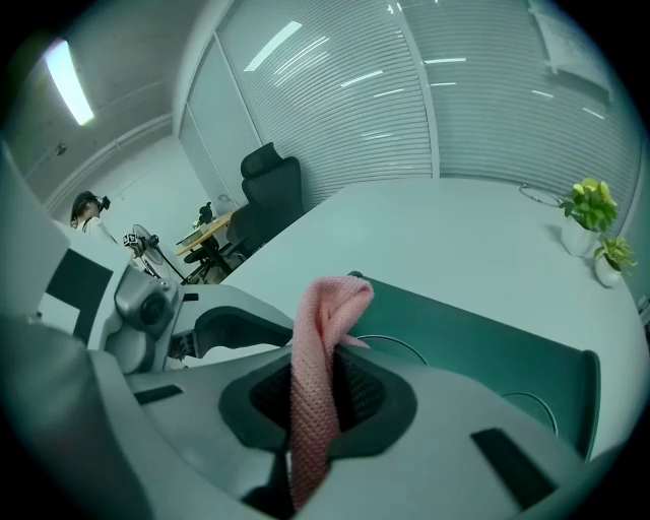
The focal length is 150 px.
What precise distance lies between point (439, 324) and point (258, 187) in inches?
45.72

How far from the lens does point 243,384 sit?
45mm

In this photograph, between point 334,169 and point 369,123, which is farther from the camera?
point 334,169

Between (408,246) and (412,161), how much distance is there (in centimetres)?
54.4

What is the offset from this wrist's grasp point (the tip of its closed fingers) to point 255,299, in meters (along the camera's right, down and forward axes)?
(-0.049, -0.024, 0.011)

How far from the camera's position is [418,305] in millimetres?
112

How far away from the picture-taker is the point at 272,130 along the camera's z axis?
777 mm

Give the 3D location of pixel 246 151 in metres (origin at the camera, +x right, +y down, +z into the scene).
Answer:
(-0.642, -0.922, 1.020)

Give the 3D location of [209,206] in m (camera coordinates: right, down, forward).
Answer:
(-1.821, -0.906, 2.028)

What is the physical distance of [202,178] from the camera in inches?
71.94

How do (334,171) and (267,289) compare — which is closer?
(267,289)

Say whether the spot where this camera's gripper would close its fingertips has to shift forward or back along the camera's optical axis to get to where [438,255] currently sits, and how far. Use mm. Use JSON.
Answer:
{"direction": "forward", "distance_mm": 119}

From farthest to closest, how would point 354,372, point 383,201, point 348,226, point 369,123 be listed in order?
point 369,123 → point 383,201 → point 348,226 → point 354,372

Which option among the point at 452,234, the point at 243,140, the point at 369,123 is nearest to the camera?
the point at 452,234

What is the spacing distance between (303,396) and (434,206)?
1.541 ft

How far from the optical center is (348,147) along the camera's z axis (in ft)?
2.134

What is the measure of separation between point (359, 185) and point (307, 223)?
1.279 feet

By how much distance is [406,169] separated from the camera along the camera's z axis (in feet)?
1.898

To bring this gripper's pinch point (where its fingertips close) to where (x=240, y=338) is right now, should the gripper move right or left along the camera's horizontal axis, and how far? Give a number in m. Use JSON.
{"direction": "left", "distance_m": 0.065}

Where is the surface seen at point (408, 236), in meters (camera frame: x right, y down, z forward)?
(0.173, -0.056, 0.288)

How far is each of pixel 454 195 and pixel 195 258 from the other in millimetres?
2850

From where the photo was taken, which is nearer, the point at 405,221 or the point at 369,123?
the point at 405,221

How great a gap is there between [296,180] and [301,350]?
3.246 feet

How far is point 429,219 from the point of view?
1.014 feet

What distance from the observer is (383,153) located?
588mm

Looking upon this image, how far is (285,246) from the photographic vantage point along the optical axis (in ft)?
1.376

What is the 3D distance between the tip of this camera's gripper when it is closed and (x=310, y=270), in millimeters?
200
